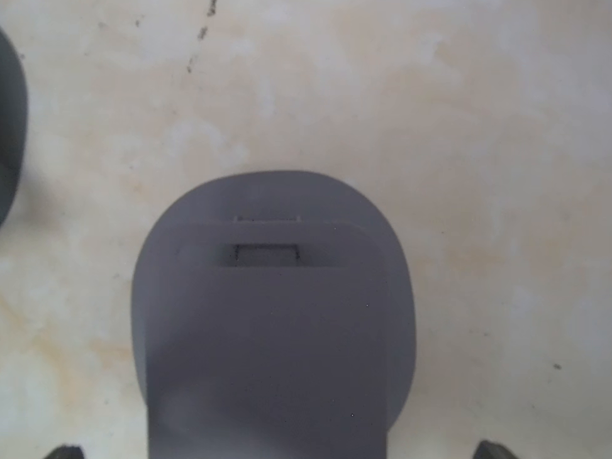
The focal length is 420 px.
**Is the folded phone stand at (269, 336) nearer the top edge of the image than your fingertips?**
Yes

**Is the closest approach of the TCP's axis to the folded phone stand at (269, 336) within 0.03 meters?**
Yes

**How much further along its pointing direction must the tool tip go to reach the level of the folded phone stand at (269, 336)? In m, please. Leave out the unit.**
0.017

